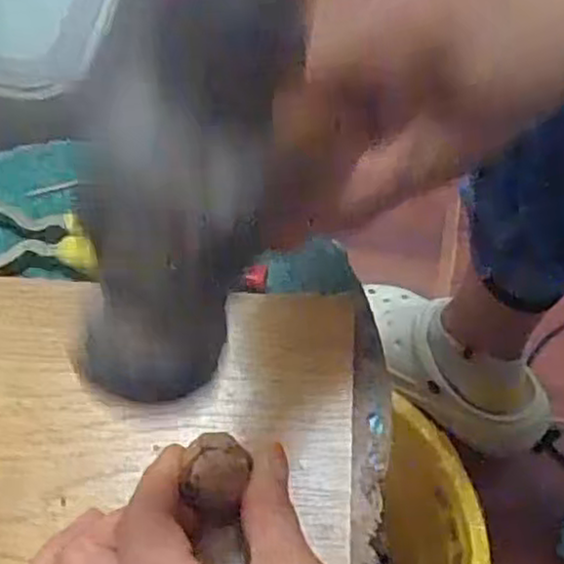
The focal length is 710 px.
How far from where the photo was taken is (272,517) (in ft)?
0.758

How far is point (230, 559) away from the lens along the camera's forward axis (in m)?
0.254

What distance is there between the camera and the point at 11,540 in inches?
9.80

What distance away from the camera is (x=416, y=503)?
485mm

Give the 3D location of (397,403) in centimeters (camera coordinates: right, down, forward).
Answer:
(8.1, 8.9, 49.6)

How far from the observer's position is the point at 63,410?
0.274 meters

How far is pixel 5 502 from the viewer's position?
0.839 ft

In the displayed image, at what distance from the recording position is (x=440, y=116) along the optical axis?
21.8cm

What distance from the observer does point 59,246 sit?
32.5 centimetres

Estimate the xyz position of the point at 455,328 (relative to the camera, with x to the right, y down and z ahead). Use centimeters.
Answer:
(15.5, 4.6, 64.2)

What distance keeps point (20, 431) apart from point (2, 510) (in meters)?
0.031

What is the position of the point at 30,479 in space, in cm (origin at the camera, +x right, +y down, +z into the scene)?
(-9.6, 7.6, 25.9)

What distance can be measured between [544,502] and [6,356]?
0.600 metres

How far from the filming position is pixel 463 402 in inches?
26.55
